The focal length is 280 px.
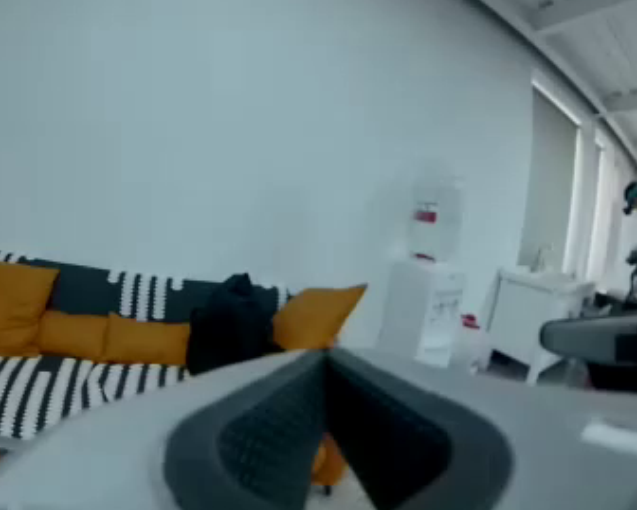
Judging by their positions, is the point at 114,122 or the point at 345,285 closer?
the point at 114,122

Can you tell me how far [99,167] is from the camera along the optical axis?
111.3 centimetres

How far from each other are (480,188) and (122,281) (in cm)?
246.4

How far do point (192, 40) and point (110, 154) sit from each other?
707 millimetres

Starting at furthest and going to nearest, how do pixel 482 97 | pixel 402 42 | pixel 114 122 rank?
pixel 482 97
pixel 402 42
pixel 114 122

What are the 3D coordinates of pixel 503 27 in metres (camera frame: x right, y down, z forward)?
(1.770, -2.061, 1.893)

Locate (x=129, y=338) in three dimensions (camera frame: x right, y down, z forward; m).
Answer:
(-0.803, 0.381, 1.099)

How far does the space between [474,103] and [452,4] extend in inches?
33.34

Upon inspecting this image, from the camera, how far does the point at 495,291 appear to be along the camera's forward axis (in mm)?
2390

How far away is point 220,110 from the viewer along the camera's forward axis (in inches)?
49.95

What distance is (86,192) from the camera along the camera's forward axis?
111.3cm

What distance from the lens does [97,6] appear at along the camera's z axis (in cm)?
88.6

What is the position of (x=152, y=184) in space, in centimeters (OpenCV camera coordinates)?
(-80.1, -32.1, 123.0)

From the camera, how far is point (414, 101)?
1.674m

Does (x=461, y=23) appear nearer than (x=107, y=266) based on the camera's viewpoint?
No

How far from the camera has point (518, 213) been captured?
2333 millimetres

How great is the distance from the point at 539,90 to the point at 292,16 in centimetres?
275.1

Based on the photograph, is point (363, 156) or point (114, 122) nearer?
point (114, 122)

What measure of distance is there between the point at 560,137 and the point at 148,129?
13.338 feet

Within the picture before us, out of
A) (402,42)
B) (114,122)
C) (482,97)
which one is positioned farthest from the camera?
(482,97)

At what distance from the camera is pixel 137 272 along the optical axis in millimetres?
1289

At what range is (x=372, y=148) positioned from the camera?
162.8 centimetres

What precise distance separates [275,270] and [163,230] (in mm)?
618
